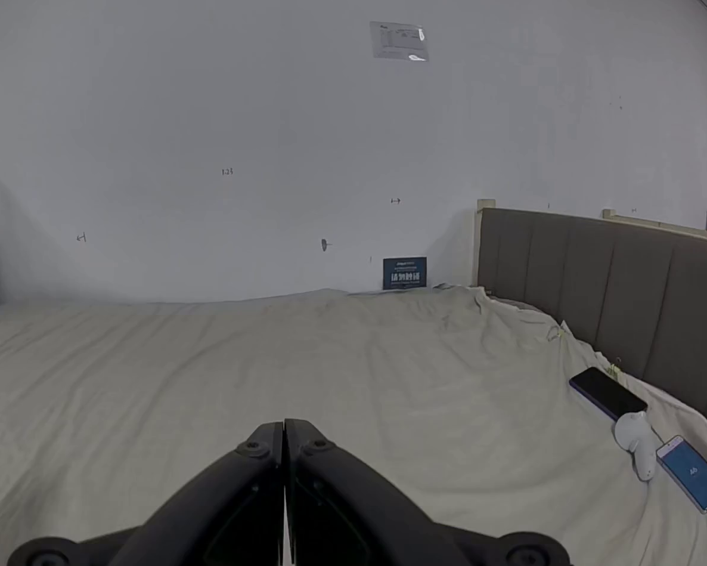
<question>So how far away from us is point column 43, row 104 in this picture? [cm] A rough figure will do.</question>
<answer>86 centimeters</answer>
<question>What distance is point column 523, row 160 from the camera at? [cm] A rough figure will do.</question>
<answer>129 centimeters</answer>
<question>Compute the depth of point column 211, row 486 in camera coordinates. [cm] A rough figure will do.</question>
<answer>6 centimeters</answer>
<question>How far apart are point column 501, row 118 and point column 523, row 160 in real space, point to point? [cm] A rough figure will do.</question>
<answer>19 centimeters</answer>
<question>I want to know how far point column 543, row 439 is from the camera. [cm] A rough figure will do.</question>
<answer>44 centimeters</answer>
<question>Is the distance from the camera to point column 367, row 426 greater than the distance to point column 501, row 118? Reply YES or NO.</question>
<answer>NO</answer>
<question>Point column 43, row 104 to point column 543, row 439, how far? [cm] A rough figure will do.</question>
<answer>190 centimeters</answer>
